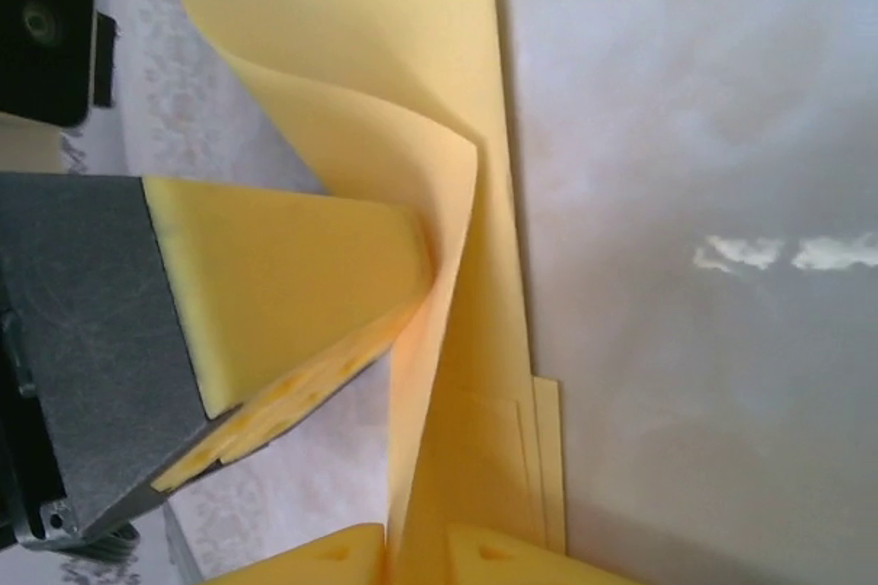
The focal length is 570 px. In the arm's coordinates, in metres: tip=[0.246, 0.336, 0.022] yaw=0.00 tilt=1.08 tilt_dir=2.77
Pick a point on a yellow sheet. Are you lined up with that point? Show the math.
Yellow sheet: pixel (376, 73)
Going straight down, the gripper lands at: (482, 530)
Gap right in the image: about -0.028 m
Gap up in the image: about 0.083 m
Image right, in the arm's axes = (cos(yaw), sin(yaw)) = (cos(0.00), sin(0.00)) = (1.000, 0.000)
Image up, in the arm's axes = (-sin(yaw), cos(yaw)) = (0.000, 1.000)
Move = gap right * image right + gap up * image up = -0.028 * (1.000, 0.000) + 0.083 * (0.000, 1.000) = (-0.028, 0.083) m
New position = tip + move = (0.246, 0.336) + (-0.028, 0.083) = (0.218, 0.419) m
Length of the move = sqrt((-0.028)^2 + 0.083^2) = 0.088 m
Lined up (within 0.02 m)? 0.088 >= 0.02, so no
